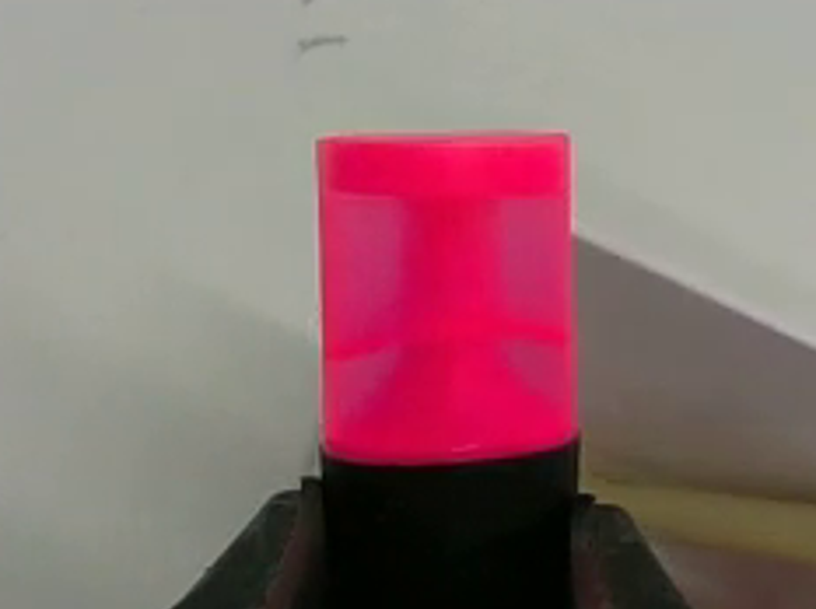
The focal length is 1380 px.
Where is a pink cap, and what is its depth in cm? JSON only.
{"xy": [450, 295], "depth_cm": 13.2}
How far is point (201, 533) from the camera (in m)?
0.32
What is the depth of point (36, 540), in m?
0.32
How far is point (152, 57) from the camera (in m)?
0.36
